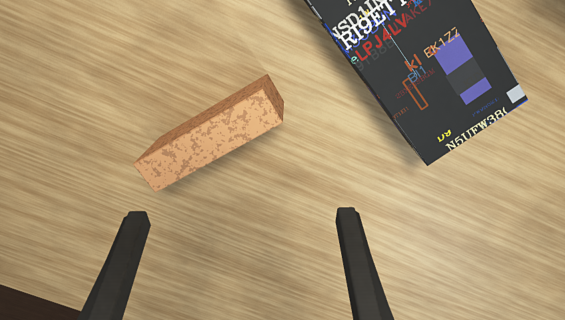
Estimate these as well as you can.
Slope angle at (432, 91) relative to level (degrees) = 0
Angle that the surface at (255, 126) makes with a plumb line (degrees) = 90
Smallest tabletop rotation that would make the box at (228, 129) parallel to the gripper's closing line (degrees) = 30
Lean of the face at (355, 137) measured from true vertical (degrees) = 90
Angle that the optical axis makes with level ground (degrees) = 67
